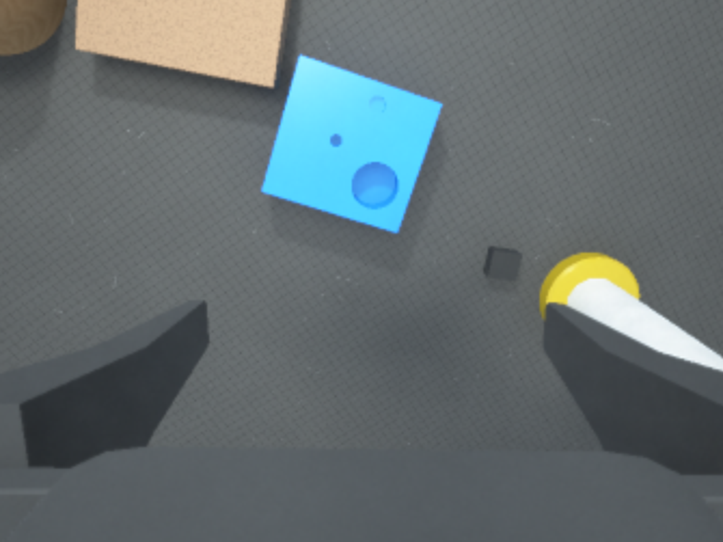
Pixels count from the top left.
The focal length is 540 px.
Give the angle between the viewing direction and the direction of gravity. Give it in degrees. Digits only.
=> 18
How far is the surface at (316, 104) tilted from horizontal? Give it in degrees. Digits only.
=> 0
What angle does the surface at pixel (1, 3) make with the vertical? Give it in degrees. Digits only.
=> 0
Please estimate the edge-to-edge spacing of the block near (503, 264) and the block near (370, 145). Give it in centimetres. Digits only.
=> 9.5
